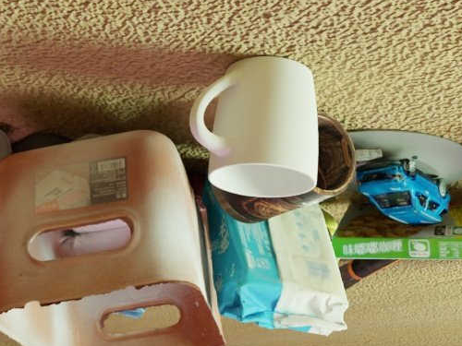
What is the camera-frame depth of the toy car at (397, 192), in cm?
79.3
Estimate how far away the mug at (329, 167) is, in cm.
76.0
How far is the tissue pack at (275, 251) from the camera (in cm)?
82.0
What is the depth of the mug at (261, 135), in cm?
63.9
